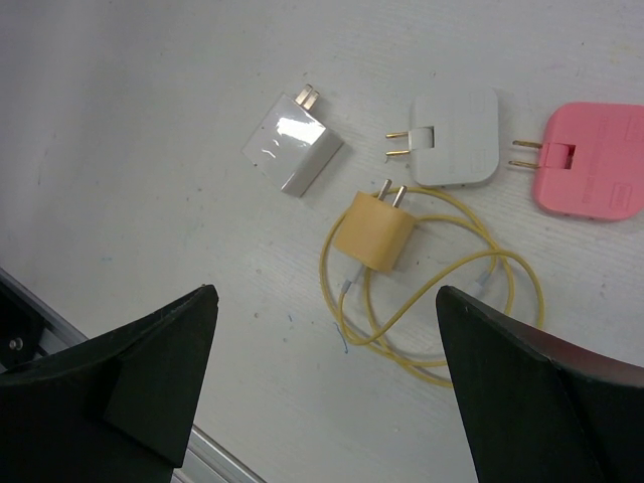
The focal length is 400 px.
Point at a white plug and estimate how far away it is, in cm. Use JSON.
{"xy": [292, 146], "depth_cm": 28.3}
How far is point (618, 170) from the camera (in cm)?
21.5
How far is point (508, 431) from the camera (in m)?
0.090
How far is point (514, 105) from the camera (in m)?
0.252
